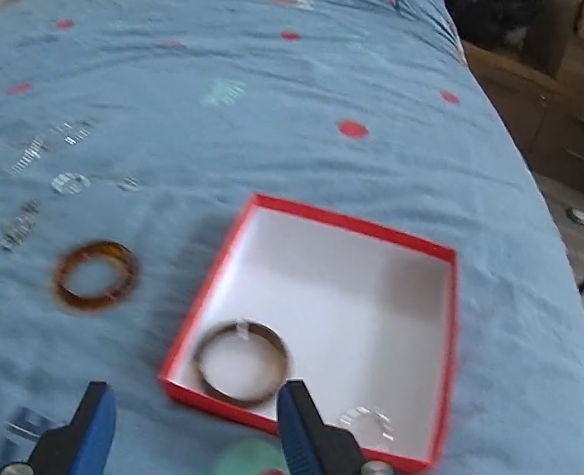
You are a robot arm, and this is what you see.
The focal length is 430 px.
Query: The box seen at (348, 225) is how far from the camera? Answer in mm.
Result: 412mm, roughly.
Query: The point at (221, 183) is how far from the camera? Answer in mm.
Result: 475mm, roughly.
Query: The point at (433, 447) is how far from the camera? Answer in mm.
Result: 276mm, roughly.
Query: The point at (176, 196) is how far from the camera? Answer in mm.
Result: 446mm, roughly.
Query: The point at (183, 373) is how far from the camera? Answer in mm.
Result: 313mm, roughly.
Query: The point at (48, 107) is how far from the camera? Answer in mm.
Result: 563mm, roughly.
